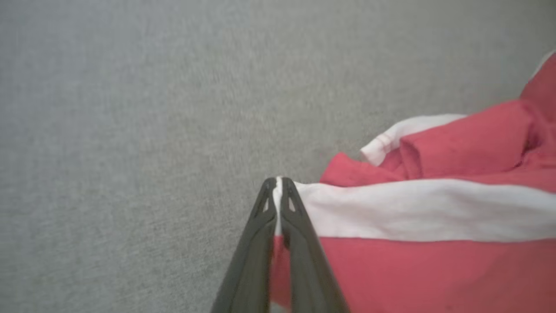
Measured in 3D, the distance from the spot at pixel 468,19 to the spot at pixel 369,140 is 7 in.
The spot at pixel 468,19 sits 7 in from the camera.
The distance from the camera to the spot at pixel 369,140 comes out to 5 in.
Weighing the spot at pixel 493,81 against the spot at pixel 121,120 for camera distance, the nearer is the spot at pixel 121,120.
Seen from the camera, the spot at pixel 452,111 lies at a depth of 6 in.
